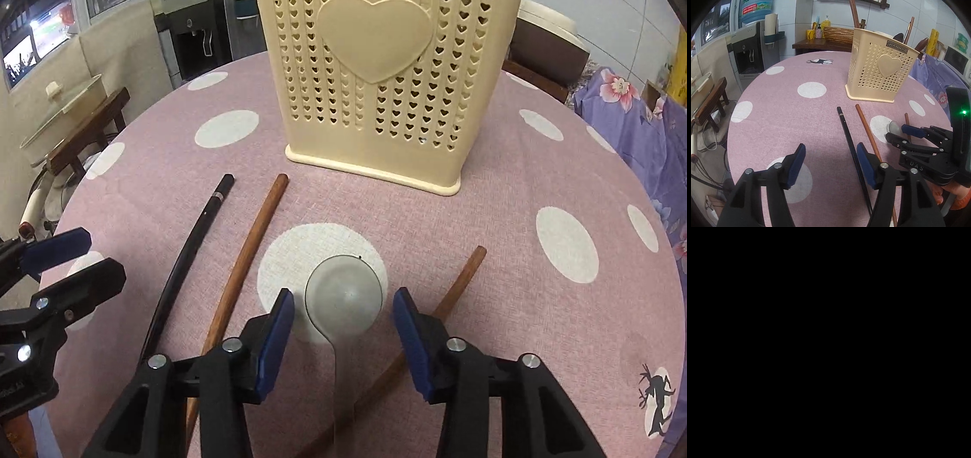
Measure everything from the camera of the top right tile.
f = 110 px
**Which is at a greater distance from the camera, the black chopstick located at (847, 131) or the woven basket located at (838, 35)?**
woven basket

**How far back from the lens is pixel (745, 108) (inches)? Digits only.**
7.7

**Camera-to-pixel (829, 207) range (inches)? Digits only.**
4.0

